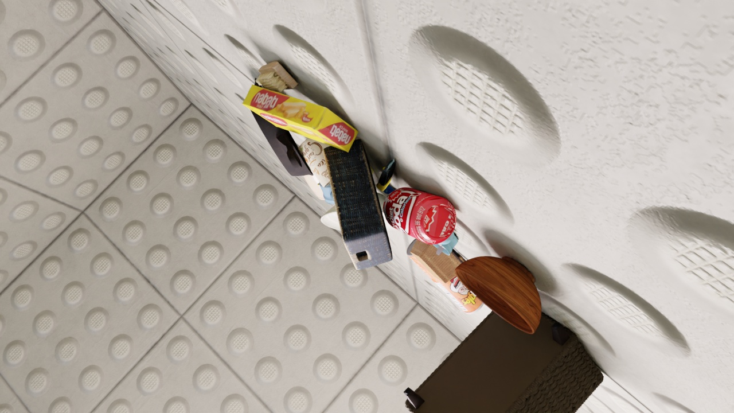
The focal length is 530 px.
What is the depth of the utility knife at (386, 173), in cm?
90.6
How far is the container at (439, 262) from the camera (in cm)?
108.2
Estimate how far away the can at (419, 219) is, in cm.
85.0
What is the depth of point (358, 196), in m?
0.88
